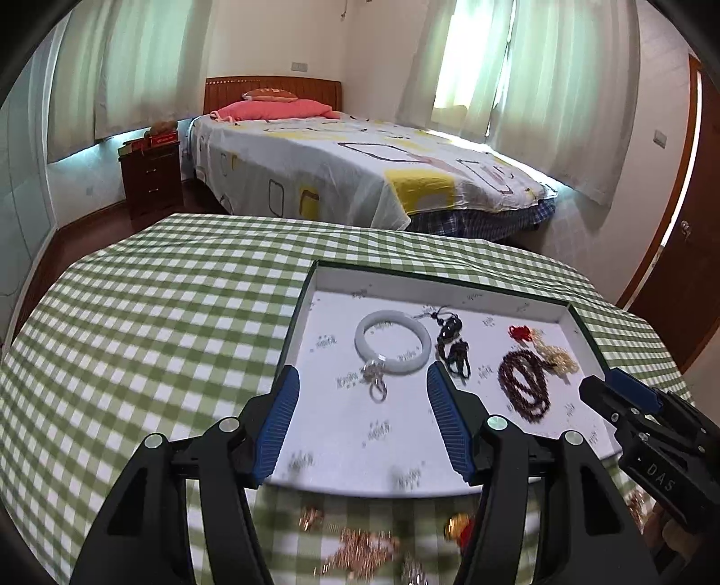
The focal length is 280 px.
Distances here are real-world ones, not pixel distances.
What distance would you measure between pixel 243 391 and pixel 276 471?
69 mm

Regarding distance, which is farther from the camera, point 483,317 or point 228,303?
point 483,317

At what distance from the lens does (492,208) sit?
782 millimetres

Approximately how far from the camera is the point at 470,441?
7.0 cm

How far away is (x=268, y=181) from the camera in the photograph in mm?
750

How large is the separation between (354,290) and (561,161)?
1.604 meters

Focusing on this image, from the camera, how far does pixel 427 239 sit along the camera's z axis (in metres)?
0.456

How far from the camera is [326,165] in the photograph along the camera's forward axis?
556 millimetres

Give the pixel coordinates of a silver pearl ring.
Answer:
(375, 381)

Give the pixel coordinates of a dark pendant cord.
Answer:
(455, 344)

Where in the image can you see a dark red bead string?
(524,386)

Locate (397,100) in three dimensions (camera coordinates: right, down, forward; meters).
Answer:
(0.276, -1.657, 1.830)

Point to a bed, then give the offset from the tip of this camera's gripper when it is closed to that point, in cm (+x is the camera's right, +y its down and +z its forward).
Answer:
(360,166), offset (-0.6, -29.9, 36.7)

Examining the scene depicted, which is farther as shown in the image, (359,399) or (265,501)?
(359,399)

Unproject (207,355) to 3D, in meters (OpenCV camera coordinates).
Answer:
(-0.133, 0.046, 0.206)

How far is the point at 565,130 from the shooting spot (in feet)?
3.300

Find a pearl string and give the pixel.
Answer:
(557,356)

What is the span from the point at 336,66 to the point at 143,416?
10.003ft

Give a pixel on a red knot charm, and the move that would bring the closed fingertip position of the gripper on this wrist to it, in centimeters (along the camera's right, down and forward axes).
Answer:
(519,333), offset (17.2, 0.0, 13.9)

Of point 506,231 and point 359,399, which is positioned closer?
point 359,399

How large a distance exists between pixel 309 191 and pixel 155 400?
0.575 metres

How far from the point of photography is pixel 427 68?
1.438m

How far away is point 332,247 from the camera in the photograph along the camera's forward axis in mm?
369
